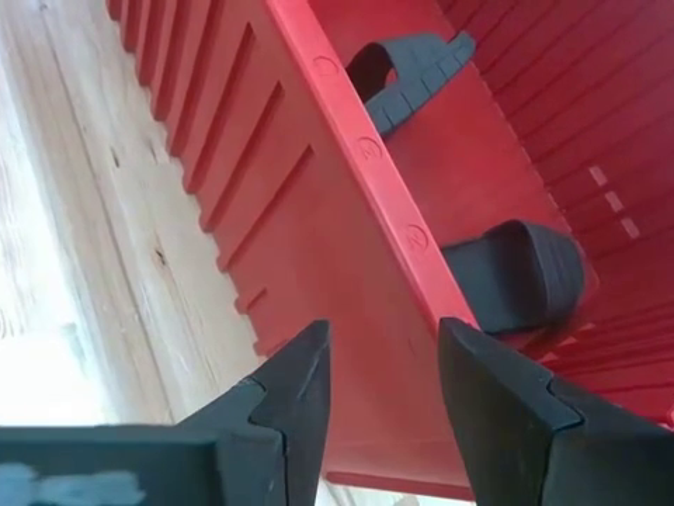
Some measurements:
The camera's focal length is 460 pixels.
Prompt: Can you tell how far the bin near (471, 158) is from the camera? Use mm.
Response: Its depth is about 499 millimetres.

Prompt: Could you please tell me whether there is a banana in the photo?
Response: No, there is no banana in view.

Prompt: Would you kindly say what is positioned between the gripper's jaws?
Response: The side wall of the red plastic container is between the gripper's jaws.

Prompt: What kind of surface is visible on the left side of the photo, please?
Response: Light wood with visible grain

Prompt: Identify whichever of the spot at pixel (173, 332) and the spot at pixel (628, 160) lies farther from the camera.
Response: The spot at pixel (628, 160), I'd say.

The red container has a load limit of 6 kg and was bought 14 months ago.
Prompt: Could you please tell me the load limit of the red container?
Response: The red container's load limit is 6 kg.

